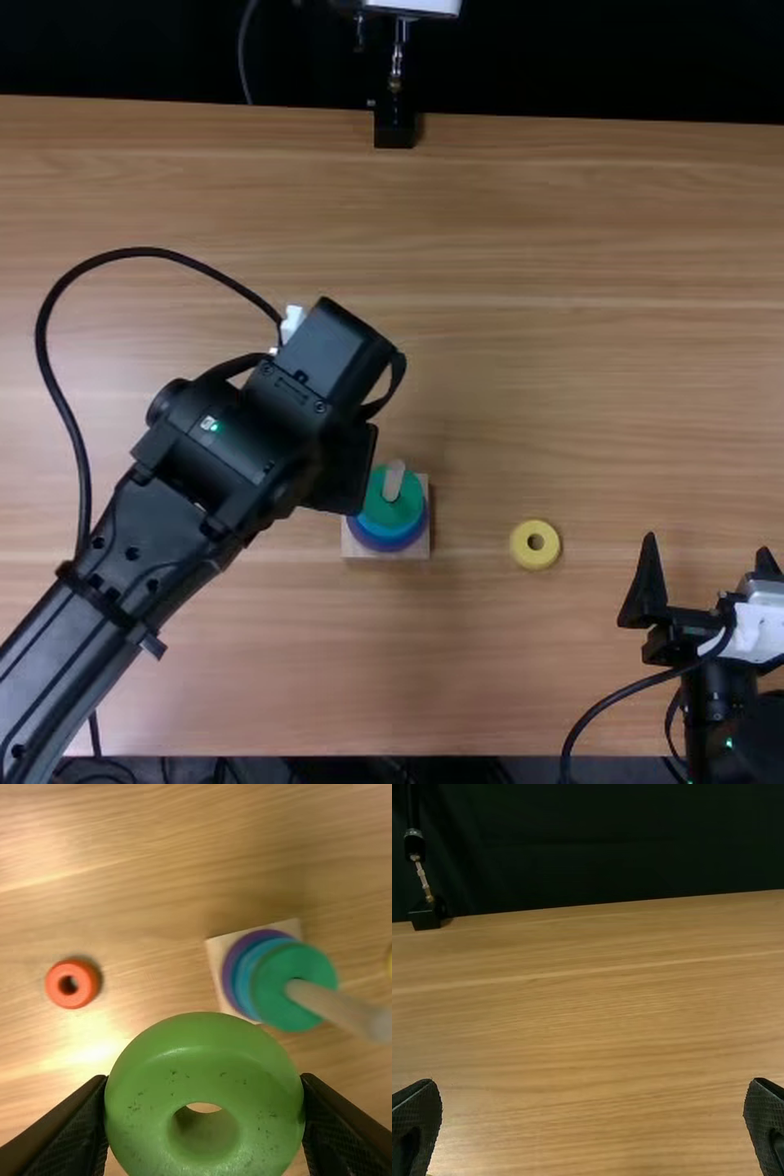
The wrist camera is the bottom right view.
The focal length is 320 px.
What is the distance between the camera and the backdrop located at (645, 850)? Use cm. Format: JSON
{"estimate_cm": 66.7}
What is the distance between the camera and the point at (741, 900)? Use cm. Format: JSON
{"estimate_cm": 60.5}
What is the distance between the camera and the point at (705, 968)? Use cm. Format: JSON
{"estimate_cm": 41.5}
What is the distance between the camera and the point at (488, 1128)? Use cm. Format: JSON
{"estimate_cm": 24.5}
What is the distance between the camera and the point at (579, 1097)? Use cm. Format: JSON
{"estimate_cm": 26.4}
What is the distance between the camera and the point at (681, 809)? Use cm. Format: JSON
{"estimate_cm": 62.9}
